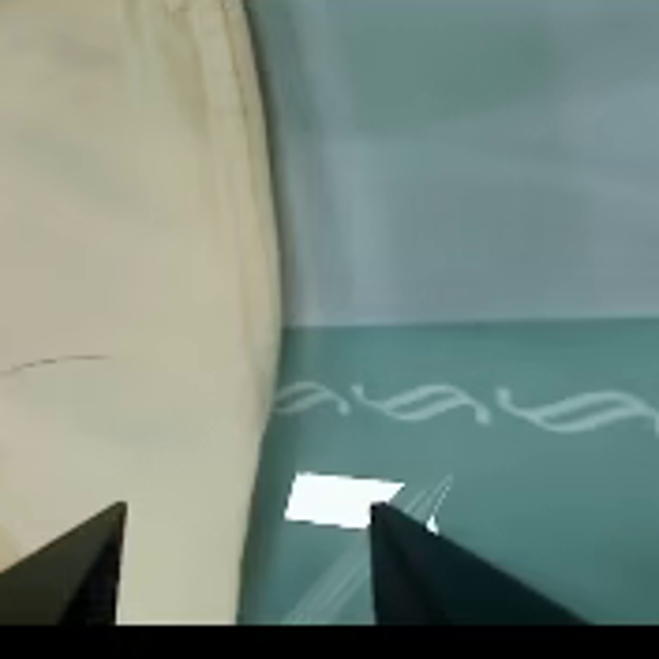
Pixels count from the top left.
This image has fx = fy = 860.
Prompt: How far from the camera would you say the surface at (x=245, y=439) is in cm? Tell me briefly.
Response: Depth: 24 centimeters.

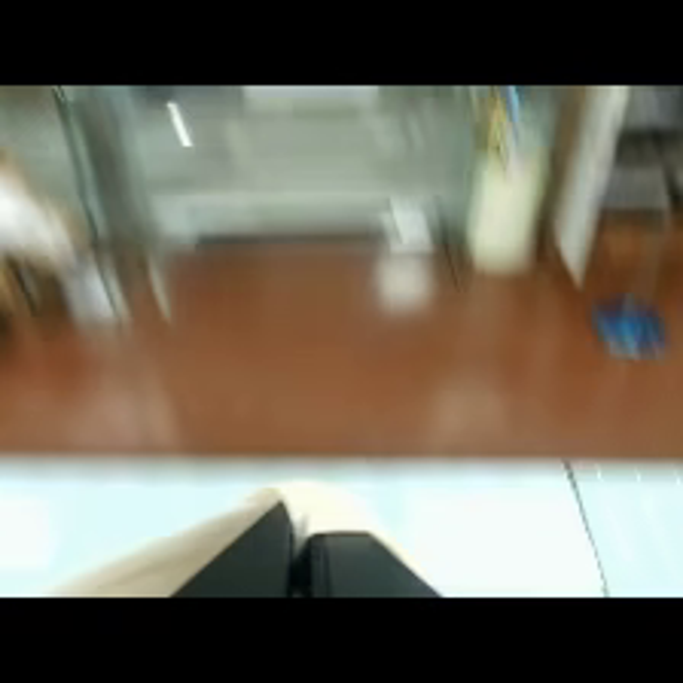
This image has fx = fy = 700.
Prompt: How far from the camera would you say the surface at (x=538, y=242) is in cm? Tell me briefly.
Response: Depth: 136 centimeters.

